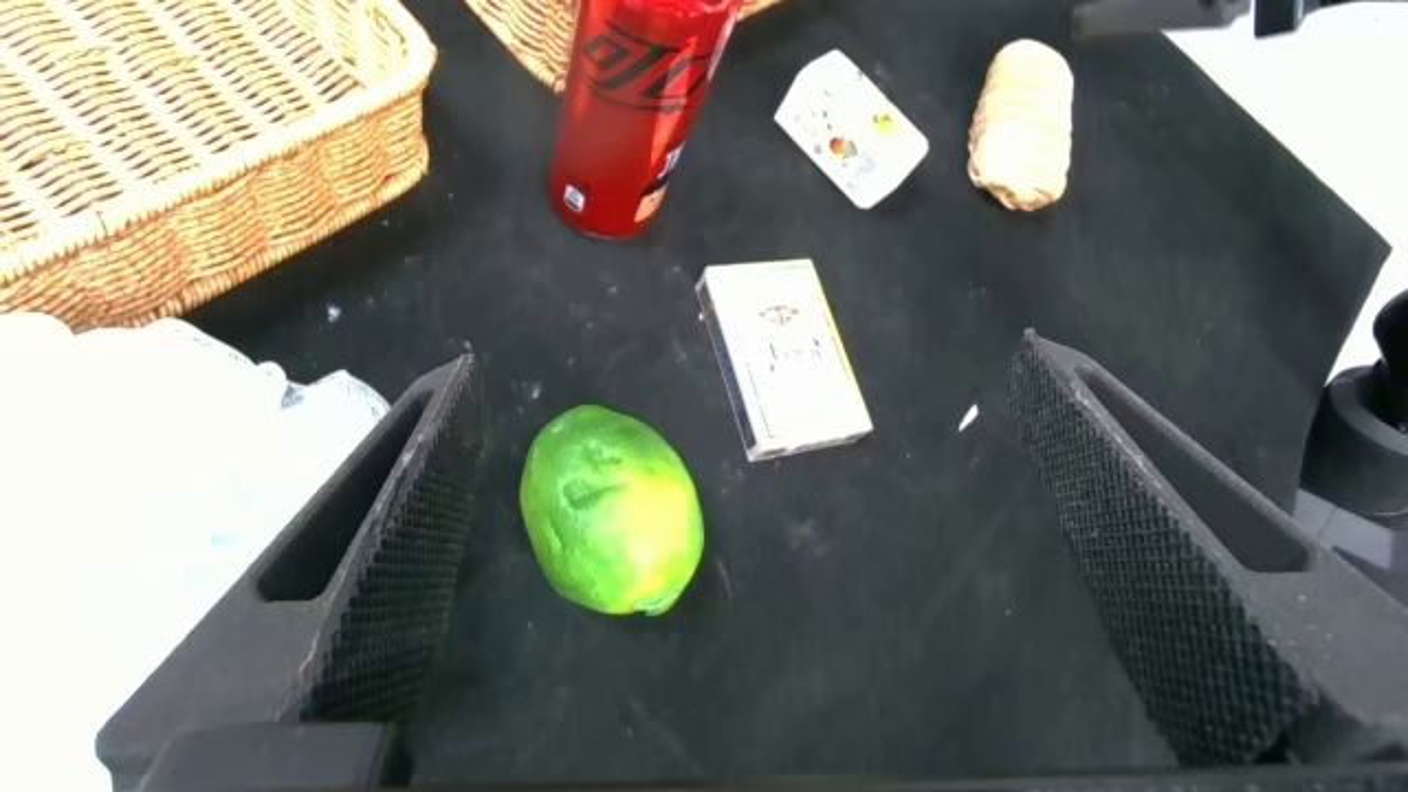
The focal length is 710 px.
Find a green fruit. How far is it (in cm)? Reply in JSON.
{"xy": [608, 498], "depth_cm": 24.7}
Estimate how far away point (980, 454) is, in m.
0.383
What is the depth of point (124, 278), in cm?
24.7
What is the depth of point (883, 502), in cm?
35.1
